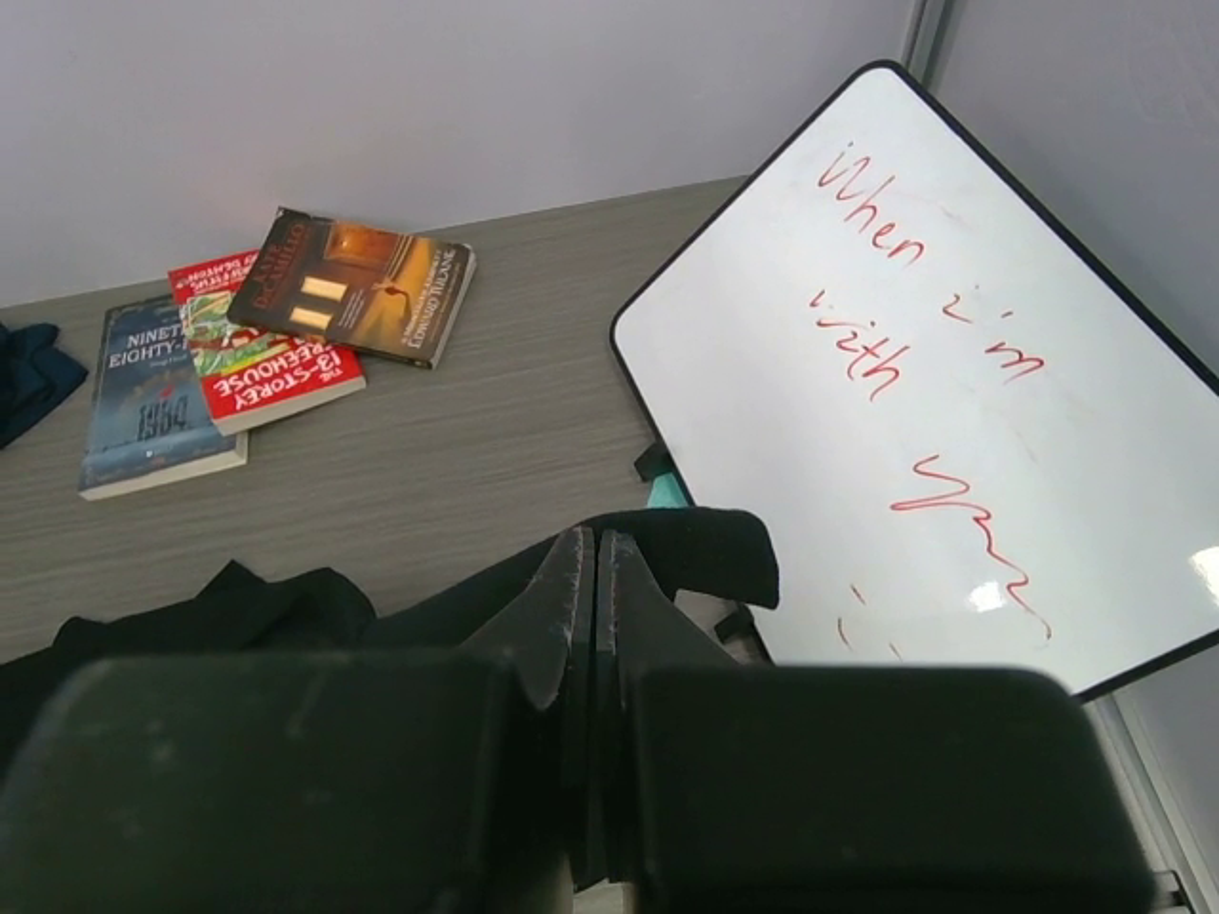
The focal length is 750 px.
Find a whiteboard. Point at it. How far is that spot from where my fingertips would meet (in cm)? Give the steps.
Where the fingertips would meet: pixel (598, 546), depth: about 14.9 cm
Whiteboard: pixel (882, 360), depth: about 47.7 cm
Forward = object depth - fingertip depth = 47.7 - 14.9 = 32.8 cm
Right of the fingertips: about 17.6 cm
Down from the fingertips: about -7.9 cm
Straight-line distance = sqrt(forward^2 + right^2 + down^2) = sqrt(32.8^2 + 17.6^2 + (-7.9)^2) = 38.1 cm
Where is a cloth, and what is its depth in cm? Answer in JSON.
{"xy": [40, 376], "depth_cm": 70.4}
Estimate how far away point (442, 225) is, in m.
0.761
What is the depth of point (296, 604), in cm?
54.1
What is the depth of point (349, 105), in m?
0.633
